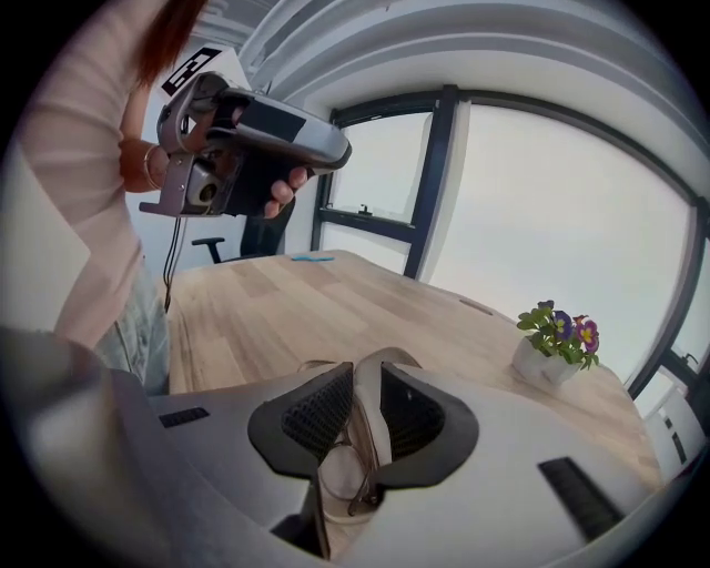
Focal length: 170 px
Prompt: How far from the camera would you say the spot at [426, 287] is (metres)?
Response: The depth is 0.582 m.

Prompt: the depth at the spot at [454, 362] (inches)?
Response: 10.4 in, roughly.

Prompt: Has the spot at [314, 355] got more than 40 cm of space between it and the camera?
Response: No

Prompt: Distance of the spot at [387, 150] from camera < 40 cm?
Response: No

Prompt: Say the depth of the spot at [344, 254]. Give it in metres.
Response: 0.803 m from the camera.

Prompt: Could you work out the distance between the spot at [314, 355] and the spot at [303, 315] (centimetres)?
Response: About 10.4 cm.

